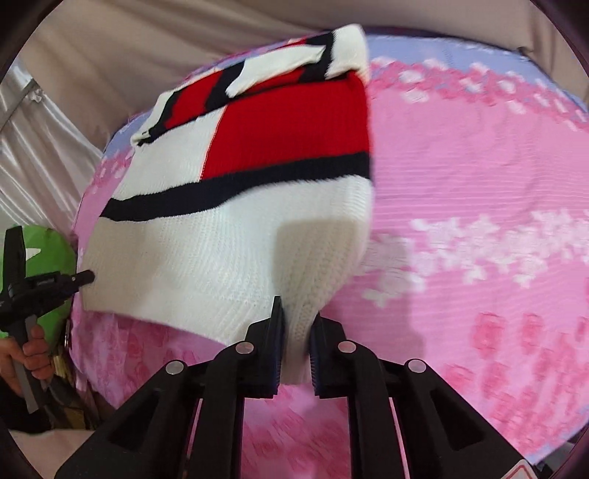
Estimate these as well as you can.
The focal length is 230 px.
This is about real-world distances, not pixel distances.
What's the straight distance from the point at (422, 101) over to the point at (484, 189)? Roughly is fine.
Straight line: 14 centimeters.
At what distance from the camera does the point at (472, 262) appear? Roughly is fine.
About 14 centimeters.
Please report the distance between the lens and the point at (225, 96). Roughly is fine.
It's 29 centimeters away.
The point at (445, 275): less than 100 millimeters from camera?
no
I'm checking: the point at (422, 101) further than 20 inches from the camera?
no
